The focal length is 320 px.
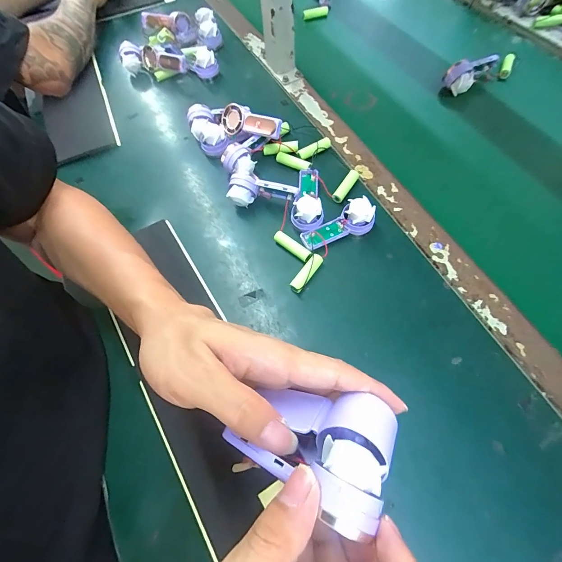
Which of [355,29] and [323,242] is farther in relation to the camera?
[355,29]

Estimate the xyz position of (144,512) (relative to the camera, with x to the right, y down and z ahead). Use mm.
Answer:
(-119, 202, 277)

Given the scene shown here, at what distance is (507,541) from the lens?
253mm

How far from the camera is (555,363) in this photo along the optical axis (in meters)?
0.310

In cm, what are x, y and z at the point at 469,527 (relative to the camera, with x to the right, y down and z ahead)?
(15.5, 20.2, 26.0)

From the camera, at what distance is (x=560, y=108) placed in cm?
53.0

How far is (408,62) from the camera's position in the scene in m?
0.576

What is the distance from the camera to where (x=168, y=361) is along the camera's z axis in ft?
0.580

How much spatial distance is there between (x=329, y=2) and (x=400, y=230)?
2.078 feet

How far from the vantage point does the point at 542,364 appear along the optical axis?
0.310 m

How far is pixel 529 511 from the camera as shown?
260mm

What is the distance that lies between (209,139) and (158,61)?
0.813 feet

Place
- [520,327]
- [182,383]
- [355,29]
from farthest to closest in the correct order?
[355,29] > [520,327] > [182,383]

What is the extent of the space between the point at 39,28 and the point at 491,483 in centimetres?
86.6

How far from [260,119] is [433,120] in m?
0.284

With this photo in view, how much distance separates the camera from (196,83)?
58.4 centimetres

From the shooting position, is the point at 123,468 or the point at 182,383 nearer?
the point at 182,383

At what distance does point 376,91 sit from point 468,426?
51.5cm

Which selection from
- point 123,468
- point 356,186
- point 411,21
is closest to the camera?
point 123,468

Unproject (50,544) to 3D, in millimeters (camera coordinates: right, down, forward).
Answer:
(-177, 202, 243)

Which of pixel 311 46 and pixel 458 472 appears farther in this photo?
pixel 311 46

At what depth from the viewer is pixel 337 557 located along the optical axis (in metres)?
0.162

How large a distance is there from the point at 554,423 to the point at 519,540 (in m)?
0.103
